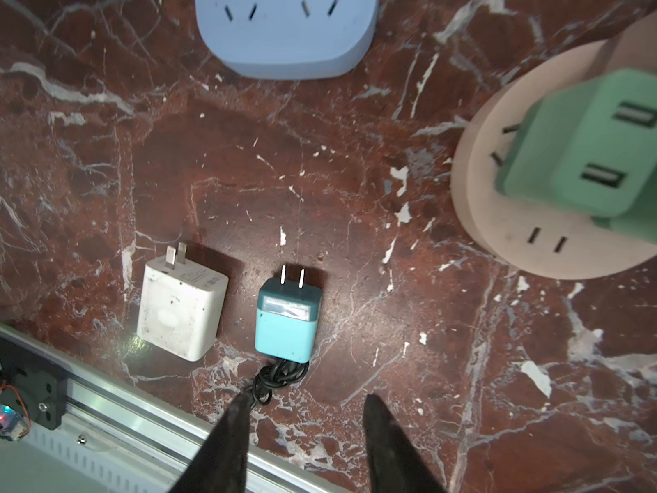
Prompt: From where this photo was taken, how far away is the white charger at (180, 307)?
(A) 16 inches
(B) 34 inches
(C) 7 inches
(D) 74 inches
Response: (C) 7 inches

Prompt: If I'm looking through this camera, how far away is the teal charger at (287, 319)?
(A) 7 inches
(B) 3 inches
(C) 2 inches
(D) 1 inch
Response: (A) 7 inches

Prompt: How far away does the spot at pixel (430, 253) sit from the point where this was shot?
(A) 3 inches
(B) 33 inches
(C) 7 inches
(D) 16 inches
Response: (C) 7 inches

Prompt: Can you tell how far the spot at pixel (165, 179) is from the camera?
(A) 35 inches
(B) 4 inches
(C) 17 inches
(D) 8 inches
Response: (D) 8 inches

